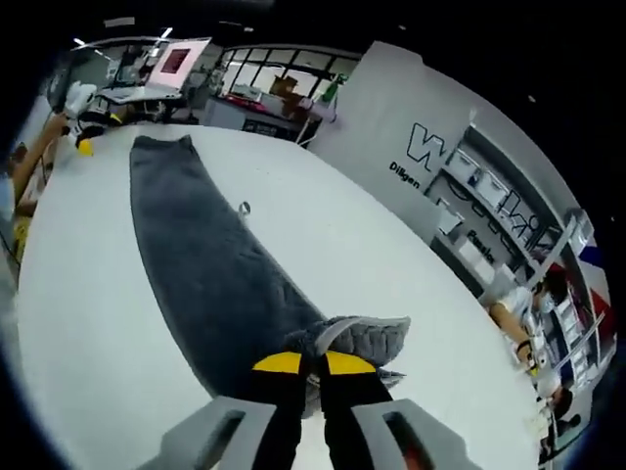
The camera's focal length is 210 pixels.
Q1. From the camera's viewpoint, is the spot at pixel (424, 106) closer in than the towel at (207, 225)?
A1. No.

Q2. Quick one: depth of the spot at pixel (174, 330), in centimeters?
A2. 15.3

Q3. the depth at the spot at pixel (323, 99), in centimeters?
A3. 202.0

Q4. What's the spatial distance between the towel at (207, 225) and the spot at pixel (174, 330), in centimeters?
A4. 16.6

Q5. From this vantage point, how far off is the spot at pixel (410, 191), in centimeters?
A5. 133.1

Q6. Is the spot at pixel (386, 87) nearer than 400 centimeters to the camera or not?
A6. Yes.

